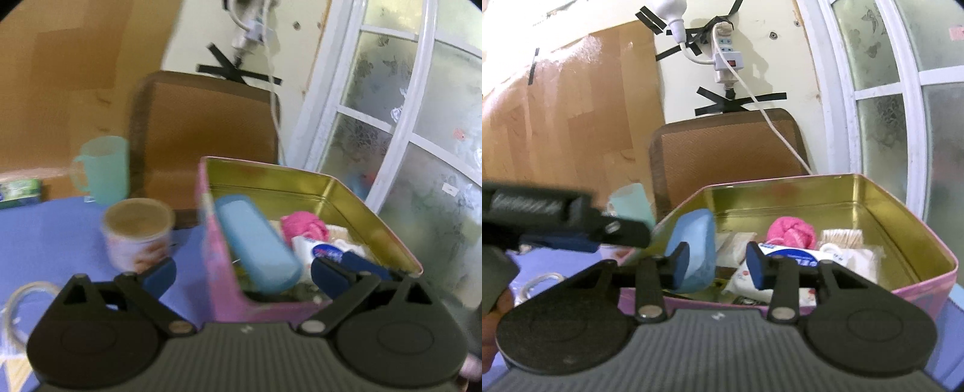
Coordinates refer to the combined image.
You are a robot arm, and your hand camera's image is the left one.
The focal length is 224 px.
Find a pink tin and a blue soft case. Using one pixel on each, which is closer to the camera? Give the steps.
Pink tin: at (364, 221), depth: about 37.9 cm
Blue soft case: at (256, 241), depth: about 23.5 cm
Comparison: 23.5 < 37.9
Closer to the camera: blue soft case
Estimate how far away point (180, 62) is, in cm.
36.1
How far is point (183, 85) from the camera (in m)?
0.370
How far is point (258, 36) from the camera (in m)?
0.341
